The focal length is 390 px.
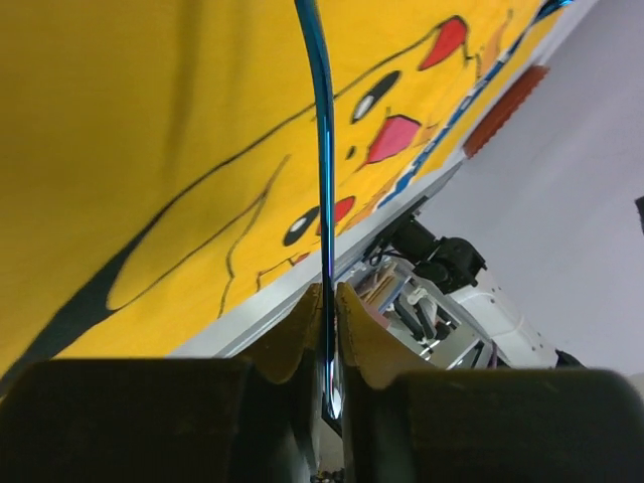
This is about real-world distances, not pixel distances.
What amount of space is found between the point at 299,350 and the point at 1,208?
0.195ft

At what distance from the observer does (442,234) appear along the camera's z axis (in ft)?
3.249

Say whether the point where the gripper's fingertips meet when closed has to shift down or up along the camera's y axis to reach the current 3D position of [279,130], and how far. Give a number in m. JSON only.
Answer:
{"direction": "up", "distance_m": 0.053}

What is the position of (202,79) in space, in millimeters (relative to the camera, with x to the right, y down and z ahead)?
(-25, -33, 78)

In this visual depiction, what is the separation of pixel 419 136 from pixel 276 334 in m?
0.211

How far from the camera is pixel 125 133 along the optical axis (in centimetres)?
7.3

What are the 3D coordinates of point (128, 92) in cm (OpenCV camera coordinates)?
(-3.4, -2.6, 6.7)

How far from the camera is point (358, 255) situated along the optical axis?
58.4 centimetres

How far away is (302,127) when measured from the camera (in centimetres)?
12.9

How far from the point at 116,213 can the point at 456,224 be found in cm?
94.5

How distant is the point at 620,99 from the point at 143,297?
0.850 meters

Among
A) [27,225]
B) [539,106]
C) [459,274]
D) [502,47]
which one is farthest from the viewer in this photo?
[539,106]

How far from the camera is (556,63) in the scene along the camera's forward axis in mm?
715

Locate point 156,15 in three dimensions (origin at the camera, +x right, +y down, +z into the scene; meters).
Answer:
(-0.027, -0.035, 0.060)

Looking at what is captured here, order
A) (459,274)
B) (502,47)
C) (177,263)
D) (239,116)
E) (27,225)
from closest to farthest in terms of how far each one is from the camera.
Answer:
(27,225) → (239,116) → (177,263) → (502,47) → (459,274)

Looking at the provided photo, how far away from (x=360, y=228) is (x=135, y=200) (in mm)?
345

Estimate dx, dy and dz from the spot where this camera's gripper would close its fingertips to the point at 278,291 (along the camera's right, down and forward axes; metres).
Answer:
(-0.040, 0.020, 0.166)

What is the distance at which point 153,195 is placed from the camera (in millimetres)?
94

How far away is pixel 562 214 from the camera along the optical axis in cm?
82.0

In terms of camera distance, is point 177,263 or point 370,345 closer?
point 370,345

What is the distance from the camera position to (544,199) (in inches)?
32.54

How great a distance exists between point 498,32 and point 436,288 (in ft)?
1.667

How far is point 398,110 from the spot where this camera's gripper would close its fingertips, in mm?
100

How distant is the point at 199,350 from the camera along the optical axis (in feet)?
0.840

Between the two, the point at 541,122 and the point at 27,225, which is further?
the point at 541,122

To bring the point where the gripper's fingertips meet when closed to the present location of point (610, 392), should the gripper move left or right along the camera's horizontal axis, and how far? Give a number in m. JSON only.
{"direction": "right", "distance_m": 0.022}

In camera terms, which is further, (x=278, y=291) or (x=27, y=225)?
(x=278, y=291)
